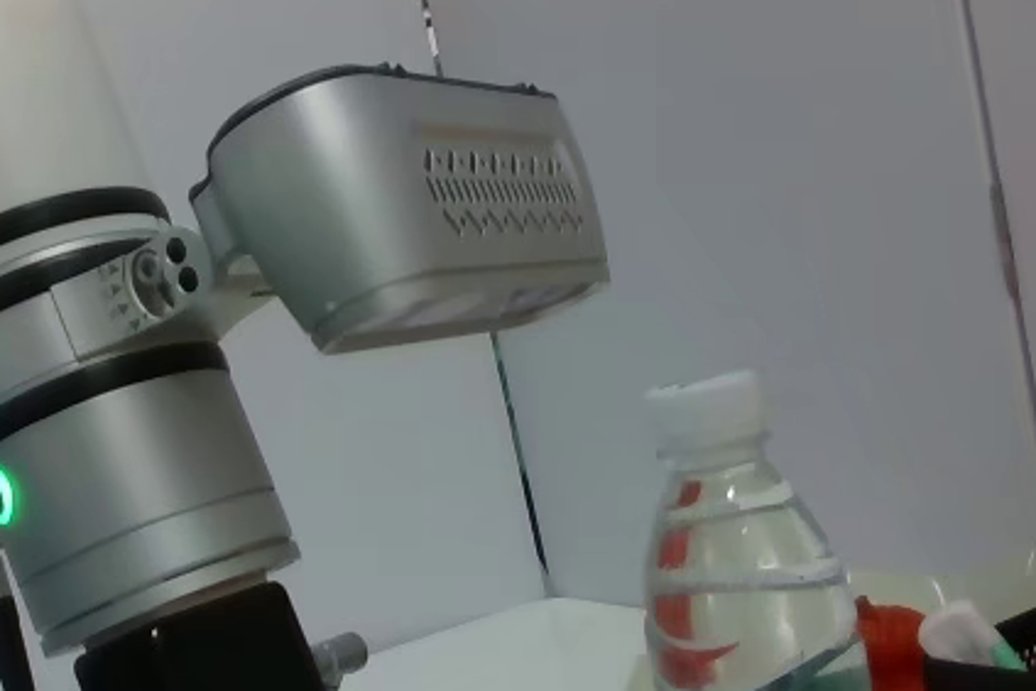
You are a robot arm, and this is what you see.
The wider of the cap at (716, 410) and the bottle in real life is the bottle.
Looking at the image, the bottle is positioned relative to the cap at (716, 410) in this vertical direction: down.
For horizontal centring in the image, the cap at (716, 410) has to move to the left.
